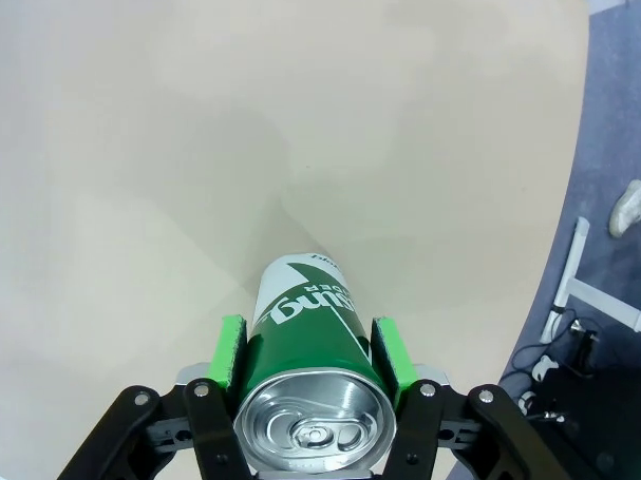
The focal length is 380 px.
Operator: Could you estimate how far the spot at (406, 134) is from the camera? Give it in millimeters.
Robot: 233
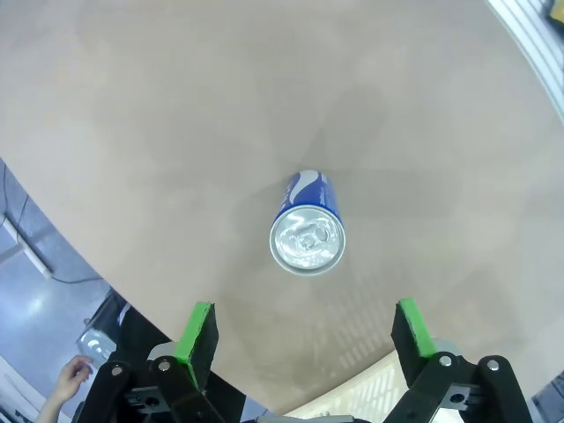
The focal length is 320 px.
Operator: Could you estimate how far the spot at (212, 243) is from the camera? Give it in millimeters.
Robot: 366
